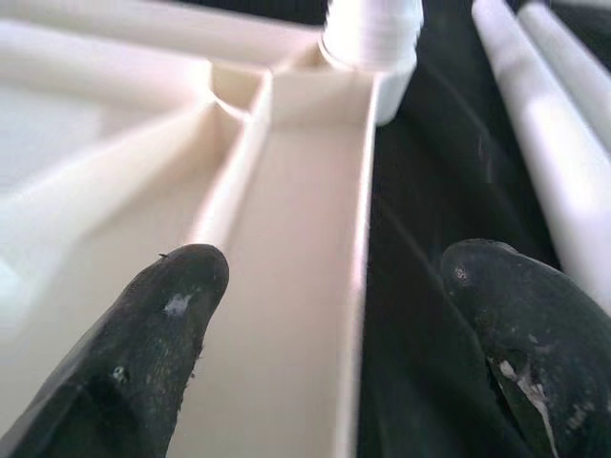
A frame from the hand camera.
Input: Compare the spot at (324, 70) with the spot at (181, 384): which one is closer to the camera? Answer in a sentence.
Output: Between the spot at (324, 70) and the spot at (181, 384), the one more in the foreground is the spot at (181, 384).
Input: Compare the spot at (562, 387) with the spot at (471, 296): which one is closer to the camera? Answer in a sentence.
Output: Between the spot at (562, 387) and the spot at (471, 296), the one more in the foreground is the spot at (562, 387).
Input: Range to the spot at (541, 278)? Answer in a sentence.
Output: In this image, the depth of the spot at (541, 278) is roughly 0.072 metres.
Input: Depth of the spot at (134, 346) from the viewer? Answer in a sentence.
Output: The distance from the camera to the spot at (134, 346) is 0.060 metres.
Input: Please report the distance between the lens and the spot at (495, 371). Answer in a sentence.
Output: Relative to the camera, the spot at (495, 371) sits at a depth of 0.074 metres.
